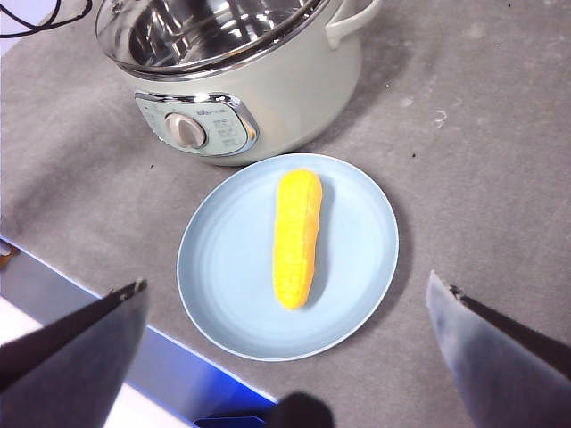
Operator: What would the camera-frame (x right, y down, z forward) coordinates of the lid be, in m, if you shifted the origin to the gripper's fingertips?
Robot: (-0.156, -0.222, 0.315)
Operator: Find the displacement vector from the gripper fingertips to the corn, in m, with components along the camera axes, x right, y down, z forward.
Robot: (0.007, -0.045, 0.231)
